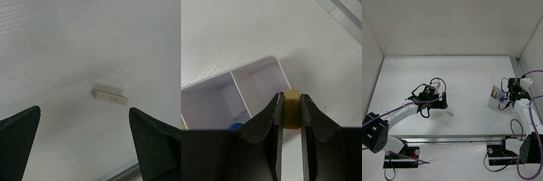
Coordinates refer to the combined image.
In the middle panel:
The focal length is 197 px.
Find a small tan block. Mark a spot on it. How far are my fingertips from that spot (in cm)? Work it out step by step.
Where the fingertips would meet: at (291, 98), depth ≈ 14.9 cm
Small tan block: at (292, 107), depth ≈ 12.7 cm
Ahead = object depth - fingertip depth = 12.7 - 14.9 = -2.2 cm
Right of the fingertips ≈ 0.0 cm
Down from the fingertips ≈ 0.3 cm
Total distance = √(ahead² + right² + down²) = √((-2.2)² + 0.0² + 0.3²) = 2.2 cm
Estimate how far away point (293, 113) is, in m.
0.126
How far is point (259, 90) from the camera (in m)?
0.280
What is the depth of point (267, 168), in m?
0.061
